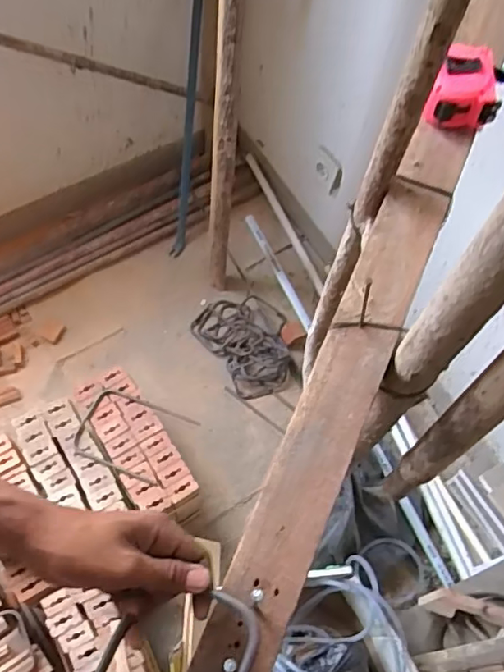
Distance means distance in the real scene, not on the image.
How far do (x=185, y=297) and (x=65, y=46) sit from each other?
0.626m

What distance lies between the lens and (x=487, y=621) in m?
1.077

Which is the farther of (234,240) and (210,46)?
(234,240)

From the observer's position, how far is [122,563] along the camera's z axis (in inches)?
13.46

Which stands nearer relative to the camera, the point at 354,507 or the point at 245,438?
the point at 354,507

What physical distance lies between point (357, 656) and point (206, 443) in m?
0.629

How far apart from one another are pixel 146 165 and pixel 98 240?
267mm

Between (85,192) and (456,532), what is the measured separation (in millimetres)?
1348

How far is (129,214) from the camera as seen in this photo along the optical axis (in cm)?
174.7

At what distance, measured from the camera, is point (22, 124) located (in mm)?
1449

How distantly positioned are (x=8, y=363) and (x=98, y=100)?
670mm

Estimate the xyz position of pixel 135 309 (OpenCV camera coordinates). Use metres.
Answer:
(-0.328, -0.058, 1.648)

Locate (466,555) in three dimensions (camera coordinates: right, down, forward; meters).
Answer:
(0.509, 0.525, 1.311)

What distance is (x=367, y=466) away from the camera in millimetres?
1342

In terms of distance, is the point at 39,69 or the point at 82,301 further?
the point at 82,301

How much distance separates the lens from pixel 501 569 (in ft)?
3.574

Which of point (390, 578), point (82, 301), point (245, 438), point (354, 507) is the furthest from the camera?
point (82, 301)

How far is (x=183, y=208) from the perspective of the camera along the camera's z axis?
5.837ft

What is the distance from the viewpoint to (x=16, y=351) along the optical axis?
1.539 m

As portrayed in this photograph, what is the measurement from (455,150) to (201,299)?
1.109 metres

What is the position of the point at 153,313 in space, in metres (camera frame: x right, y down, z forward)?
(-0.275, -0.049, 1.649)

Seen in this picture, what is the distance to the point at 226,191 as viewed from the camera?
1427 mm

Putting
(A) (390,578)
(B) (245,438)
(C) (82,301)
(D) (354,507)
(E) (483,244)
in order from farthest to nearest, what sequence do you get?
(C) (82,301)
(B) (245,438)
(A) (390,578)
(D) (354,507)
(E) (483,244)
